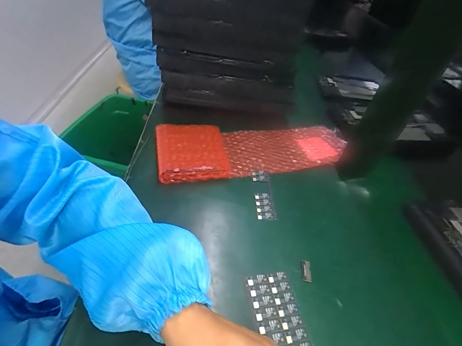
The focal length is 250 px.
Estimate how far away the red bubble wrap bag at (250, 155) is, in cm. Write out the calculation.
Edge pixels: (156, 153), (342, 153)
Real size: about 33.1 cm
Size in pixels = 342 - 156 = 186 px
Distance from the camera = focal length * real size / size in pixels = 250 * 33.1 / 186 = 44.5 cm
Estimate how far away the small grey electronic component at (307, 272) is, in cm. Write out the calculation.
Edge pixels: (305, 260), (307, 282)
Real size: about 2.7 cm
Size in pixels = sqrt((307 - 305)^2 + (282 - 260)^2) = 22 px
Distance from the camera = focal length * real size / size in pixels = 250 * 2.7 / 22 = 30.7 cm
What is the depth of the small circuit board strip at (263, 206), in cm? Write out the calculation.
Edge pixels: (263, 192), (267, 219)
Real size: about 4.0 cm
Size in pixels = sqrt((267 - 263)^2 + (219 - 192)^2) = 27 px
Distance from the camera = focal length * real size / size in pixels = 250 * 4.0 / 27 = 37.0 cm
